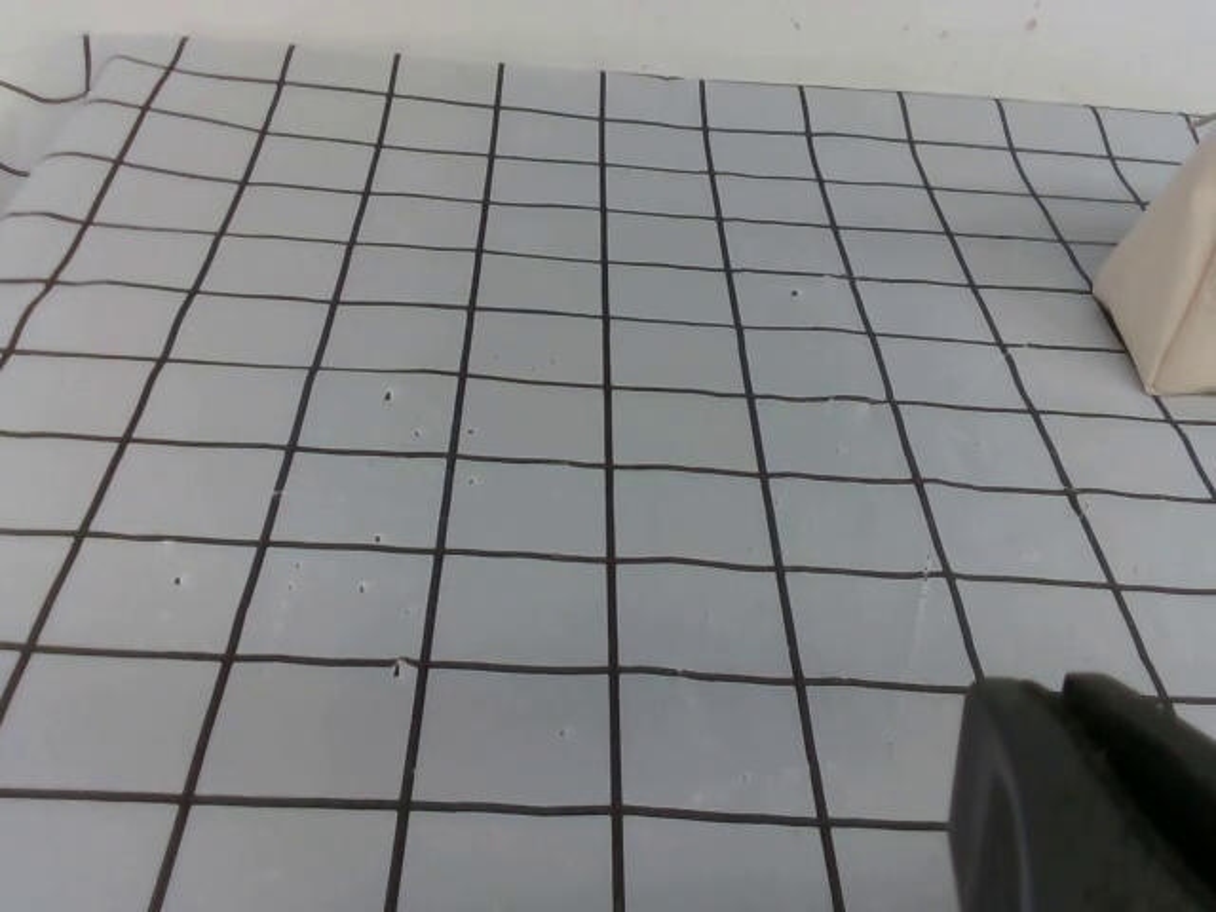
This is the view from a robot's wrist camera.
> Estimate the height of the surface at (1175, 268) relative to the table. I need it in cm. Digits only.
4.5
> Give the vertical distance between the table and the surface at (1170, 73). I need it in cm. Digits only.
2.4
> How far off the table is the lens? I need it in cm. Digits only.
23.4
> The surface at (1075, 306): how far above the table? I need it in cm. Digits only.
0.0
